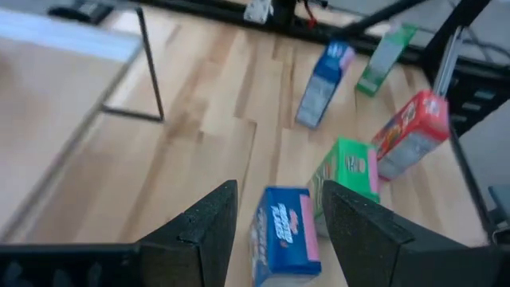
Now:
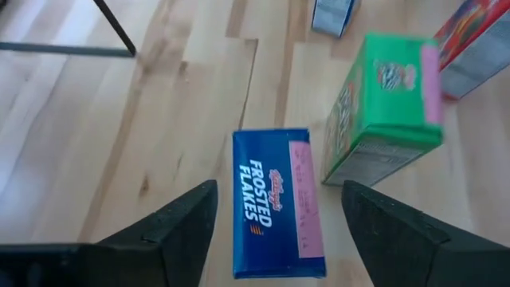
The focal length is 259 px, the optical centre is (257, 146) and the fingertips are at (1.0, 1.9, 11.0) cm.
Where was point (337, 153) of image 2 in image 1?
[318, 207]
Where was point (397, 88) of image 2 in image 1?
[355, 170]
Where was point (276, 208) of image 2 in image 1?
[295, 233]
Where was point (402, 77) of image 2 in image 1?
[358, 165]
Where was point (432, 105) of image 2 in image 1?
[374, 182]
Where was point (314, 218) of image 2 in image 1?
[314, 239]
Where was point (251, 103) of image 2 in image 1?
[252, 168]
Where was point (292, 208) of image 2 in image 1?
[303, 233]
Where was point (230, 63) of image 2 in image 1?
[236, 137]
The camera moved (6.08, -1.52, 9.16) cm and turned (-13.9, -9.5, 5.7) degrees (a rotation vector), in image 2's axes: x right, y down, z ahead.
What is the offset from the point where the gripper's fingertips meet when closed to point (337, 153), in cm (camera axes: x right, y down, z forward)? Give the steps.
Same point in image 1: (318, 207)
Lens distortion: small
Without the rotation = (318, 207) rotated by (13.9, 9.5, -5.7) degrees = (366, 136)
Shift in x = 366 - 337 = 29 px
Pixels from centre = 366 - 257 = 109 px
Depth = (focal length × move right - pixels from centre × move ahead) / shift = (259 × 6.08 - 109 × 9.16) / 29 = (1574.72 - 998.44) / 29 = 576.28 / 29 = 19.9 cm
Right of the camera = (x - centre x) × depth / focal length = (337 - 257) × 19.9 / 259 = 6.1 cm
Down from the camera = (y - centre y) × depth / focal length = (153 - 146) × 19.9 / 259 = 0.5 cm
Offset = (right, down, depth) - fingertips = (6.1, 0.5, 19.9) - (1.0, 1.9, 11.0) = (5.1, -1.4, 8.9) cm
Between the fingers? no
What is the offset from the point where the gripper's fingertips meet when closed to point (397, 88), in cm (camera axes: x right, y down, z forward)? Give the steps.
Same point in image 1: (355, 170)
Lens distortion: small, but there's too little parallax to triangulate reliably
Depth by eye ≈ 14.3 cm
Right of the camera = (x - centre x) × depth / focal length = (397 - 257) × 14.3 / 259 = 7.7 cm
Down from the camera = (y - centre y) × depth / focal length = (88 - 146) × 14.3 / 259 = -3.2 cm
Offset = (right, down, depth) - fingertips = (7.7, -3.2, 14.3) - (1.0, 1.9, 11.0) = (6.7, -5.1, 3.3) cm
Between the fingers? no
